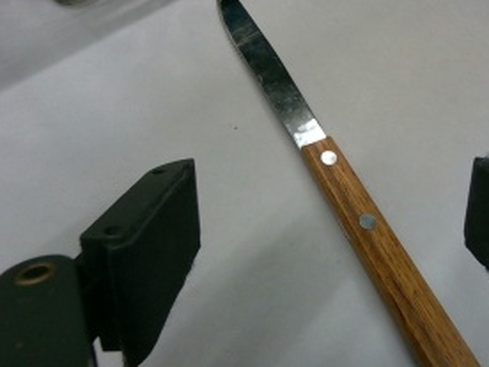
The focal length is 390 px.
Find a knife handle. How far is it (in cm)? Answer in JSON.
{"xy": [431, 335], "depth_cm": 11.8}
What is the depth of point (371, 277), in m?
0.13
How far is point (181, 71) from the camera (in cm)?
16.8
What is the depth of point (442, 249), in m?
0.14
